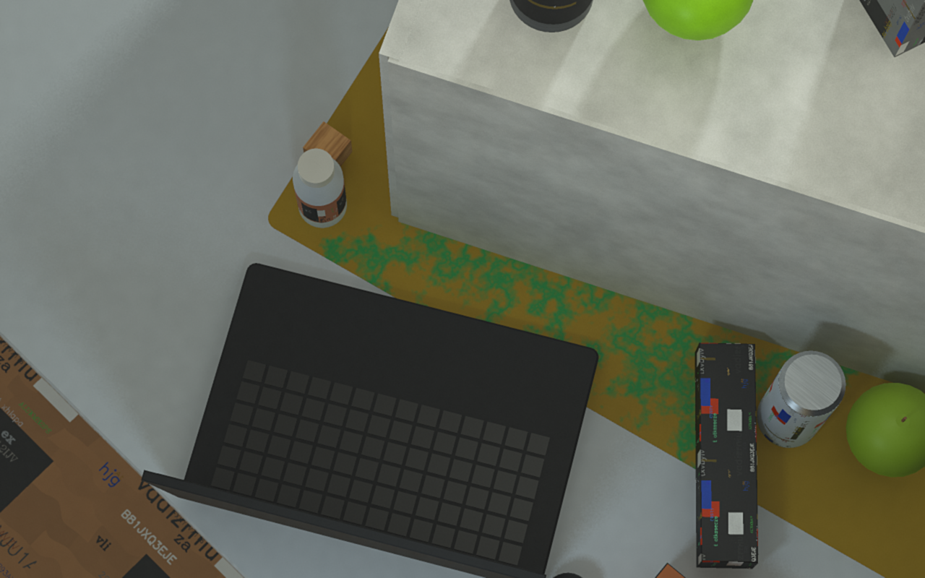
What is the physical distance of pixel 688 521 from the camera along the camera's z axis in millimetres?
1829

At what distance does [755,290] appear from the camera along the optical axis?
1.748m

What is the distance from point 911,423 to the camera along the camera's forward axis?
1779 mm

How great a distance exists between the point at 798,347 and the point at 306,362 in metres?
0.416

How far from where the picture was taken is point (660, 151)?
152.2 cm

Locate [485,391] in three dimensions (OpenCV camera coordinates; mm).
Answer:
(19, 86, 1844)

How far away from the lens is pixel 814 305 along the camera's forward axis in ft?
5.691

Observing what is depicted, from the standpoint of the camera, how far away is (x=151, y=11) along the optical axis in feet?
6.390

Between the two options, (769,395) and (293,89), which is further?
(293,89)

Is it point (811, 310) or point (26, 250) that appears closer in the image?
point (811, 310)

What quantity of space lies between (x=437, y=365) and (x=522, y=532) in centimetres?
15.9

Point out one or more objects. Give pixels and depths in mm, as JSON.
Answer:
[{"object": "laptop", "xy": [390, 425], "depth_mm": 1836}, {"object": "can", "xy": [801, 399], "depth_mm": 1720}]

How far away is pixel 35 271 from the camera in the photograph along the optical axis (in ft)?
6.176

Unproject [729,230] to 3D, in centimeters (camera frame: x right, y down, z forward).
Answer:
(19.9, -4.4, 163.0)

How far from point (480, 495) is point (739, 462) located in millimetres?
216

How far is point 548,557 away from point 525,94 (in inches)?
17.96

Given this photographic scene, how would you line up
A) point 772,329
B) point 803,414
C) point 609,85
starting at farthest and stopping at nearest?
point 772,329 → point 803,414 → point 609,85

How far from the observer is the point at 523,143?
5.249 feet
